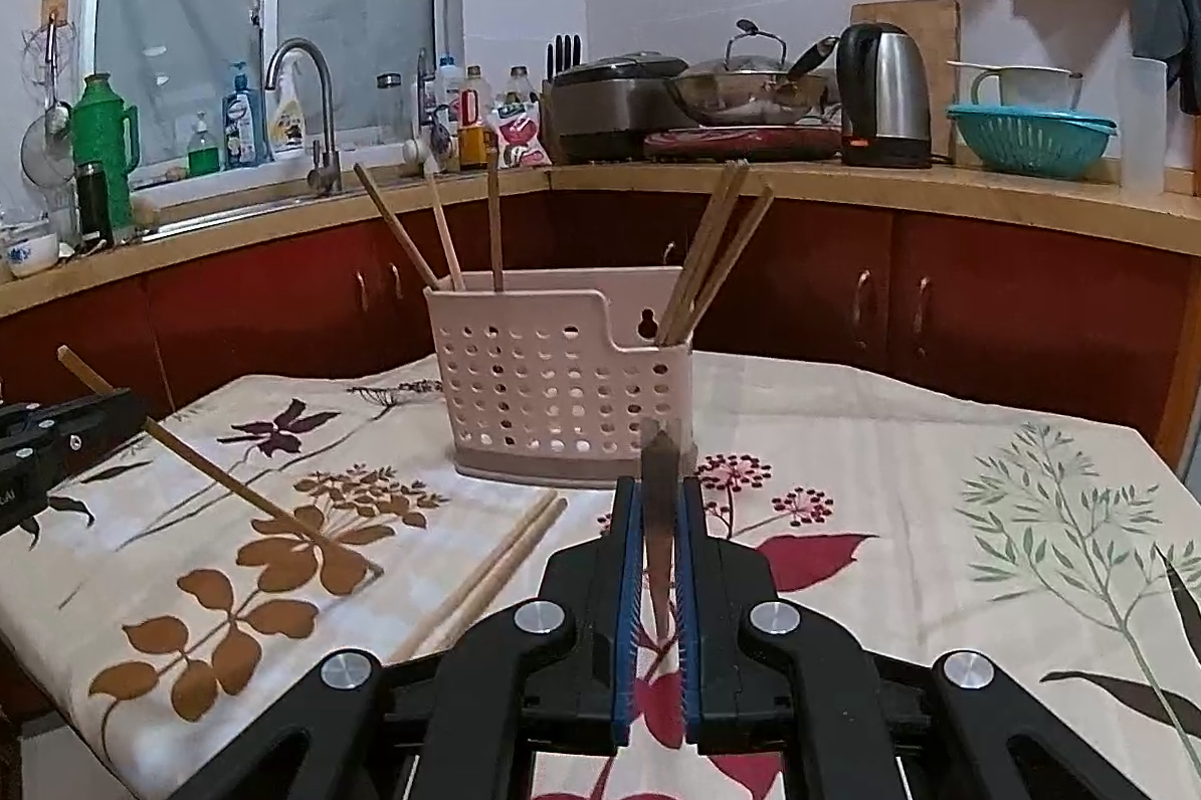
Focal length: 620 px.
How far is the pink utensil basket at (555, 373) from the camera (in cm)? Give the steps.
True size ~ 15.8 cm
Edges: (557, 269), (563, 485)
Apparent size = sqrt((563 - 557)**2 + (485 - 269)**2) = 216 px
Depth = focal length * true size / apparent size = 620 * 15.8 / 216 = 45.4 cm
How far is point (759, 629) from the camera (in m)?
0.077
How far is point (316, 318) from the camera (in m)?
0.907
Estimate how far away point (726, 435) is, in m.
0.506
